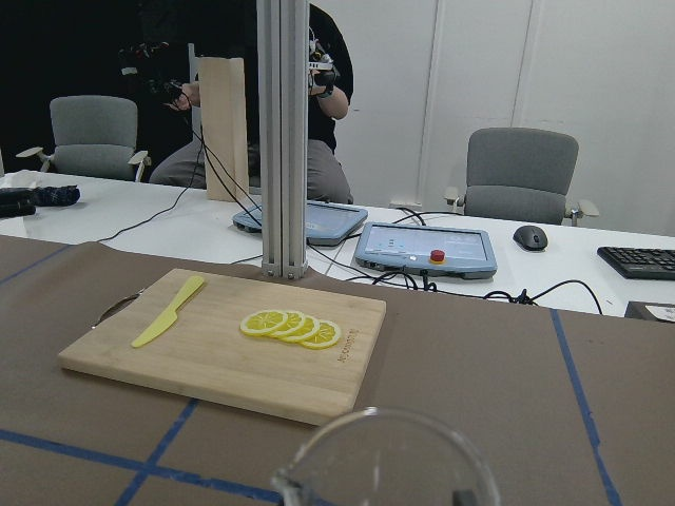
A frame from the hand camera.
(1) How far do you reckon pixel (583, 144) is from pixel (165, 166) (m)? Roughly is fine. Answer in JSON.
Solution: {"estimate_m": 2.0}
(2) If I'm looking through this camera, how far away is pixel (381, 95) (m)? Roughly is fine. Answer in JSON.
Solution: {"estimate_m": 2.5}
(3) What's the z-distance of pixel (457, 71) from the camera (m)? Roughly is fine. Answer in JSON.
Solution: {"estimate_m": 2.4}
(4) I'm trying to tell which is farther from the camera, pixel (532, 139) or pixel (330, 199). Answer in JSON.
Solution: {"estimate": "pixel (532, 139)"}
